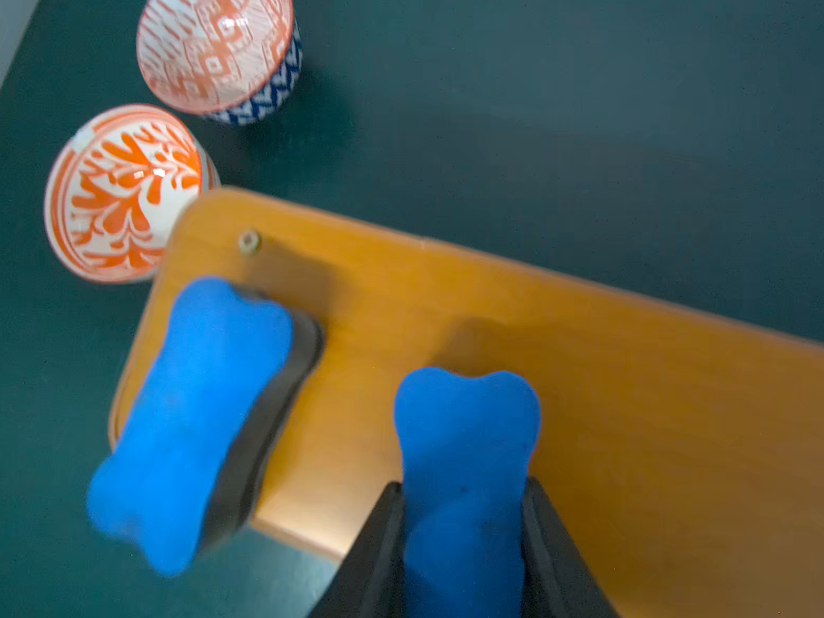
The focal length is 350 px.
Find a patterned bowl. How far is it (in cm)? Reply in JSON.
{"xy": [220, 49], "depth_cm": 28.5}
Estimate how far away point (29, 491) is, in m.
0.28
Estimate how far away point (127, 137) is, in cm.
25.4
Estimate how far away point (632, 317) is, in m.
0.10
